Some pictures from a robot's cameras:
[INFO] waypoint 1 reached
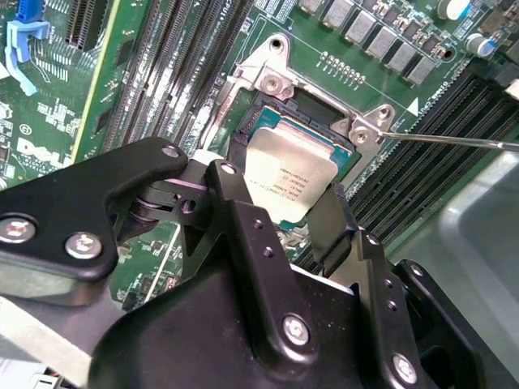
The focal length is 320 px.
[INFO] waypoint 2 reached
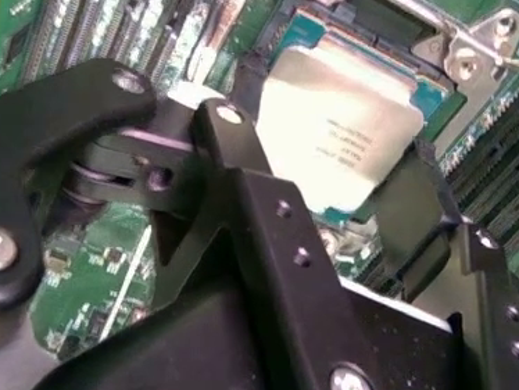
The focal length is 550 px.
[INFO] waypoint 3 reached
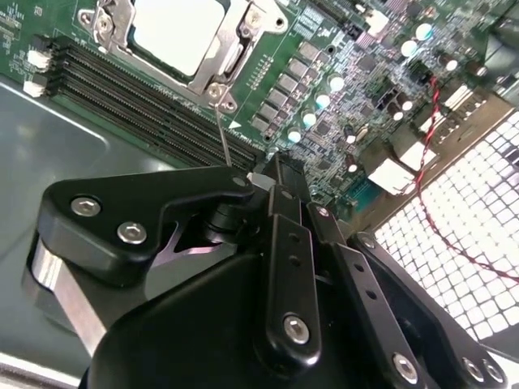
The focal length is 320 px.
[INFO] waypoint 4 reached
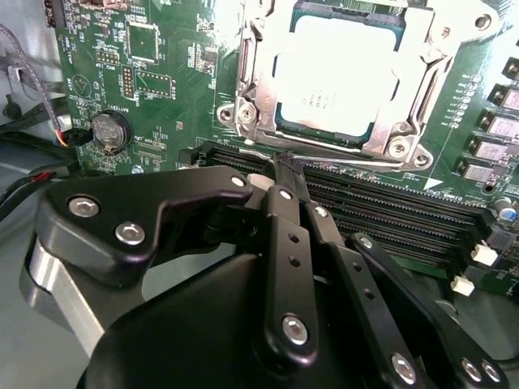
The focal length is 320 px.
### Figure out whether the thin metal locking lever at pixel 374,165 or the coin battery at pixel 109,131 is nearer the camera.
The thin metal locking lever

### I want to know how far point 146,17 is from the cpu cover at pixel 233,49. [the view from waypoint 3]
Approx. 1.9 inches

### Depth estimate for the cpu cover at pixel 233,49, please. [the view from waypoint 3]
Approx. 6.9 inches

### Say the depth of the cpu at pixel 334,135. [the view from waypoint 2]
Approx. 5.6 inches

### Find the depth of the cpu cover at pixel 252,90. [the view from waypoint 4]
Approx. 5.7 inches

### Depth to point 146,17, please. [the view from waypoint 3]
Approx. 6.7 inches

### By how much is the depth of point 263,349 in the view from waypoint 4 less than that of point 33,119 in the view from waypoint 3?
5.3 inches

